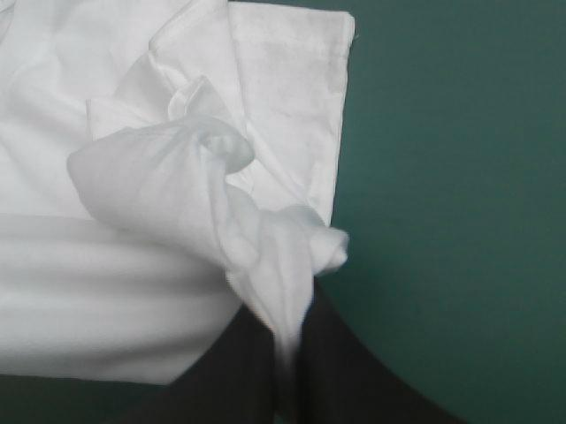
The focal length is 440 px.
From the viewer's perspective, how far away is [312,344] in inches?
3.31

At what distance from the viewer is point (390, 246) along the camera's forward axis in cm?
24.8

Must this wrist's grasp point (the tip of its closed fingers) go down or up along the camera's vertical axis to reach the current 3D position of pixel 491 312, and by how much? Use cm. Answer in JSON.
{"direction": "down", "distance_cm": 3.4}

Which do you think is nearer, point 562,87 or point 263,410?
point 263,410

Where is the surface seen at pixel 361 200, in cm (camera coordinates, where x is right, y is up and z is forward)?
(4.6, -0.5, 25.2)

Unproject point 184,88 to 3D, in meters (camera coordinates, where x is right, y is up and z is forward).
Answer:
(-0.057, 0.060, 0.255)

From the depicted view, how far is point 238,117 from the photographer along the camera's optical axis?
255 millimetres

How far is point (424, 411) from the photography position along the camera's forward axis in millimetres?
62

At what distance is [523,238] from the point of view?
24.1cm

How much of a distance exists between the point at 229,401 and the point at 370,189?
0.200 m

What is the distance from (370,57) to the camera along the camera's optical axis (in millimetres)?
258

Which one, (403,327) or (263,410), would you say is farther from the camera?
(403,327)

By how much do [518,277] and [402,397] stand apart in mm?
206

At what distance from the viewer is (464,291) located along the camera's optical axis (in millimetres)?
242

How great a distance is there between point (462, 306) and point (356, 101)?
0.130m

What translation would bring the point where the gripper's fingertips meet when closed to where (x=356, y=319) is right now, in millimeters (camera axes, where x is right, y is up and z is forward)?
(41, -40, 124)

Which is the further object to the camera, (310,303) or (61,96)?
(61,96)

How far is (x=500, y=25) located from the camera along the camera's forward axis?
0.828ft

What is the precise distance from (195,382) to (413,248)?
0.648 ft

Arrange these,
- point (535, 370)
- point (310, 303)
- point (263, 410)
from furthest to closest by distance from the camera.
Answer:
point (535, 370) → point (310, 303) → point (263, 410)

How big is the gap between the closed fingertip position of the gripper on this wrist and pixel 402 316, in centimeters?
14.3

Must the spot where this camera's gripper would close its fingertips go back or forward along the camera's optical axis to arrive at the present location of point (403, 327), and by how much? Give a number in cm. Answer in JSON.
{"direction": "forward", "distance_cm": 12.1}

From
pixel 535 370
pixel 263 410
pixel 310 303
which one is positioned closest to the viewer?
pixel 263 410

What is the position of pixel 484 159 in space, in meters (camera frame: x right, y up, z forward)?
(0.113, 0.018, 0.247)

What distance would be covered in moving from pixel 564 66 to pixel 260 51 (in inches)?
6.78

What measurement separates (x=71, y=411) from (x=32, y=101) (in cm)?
18.4

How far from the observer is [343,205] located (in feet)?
0.829
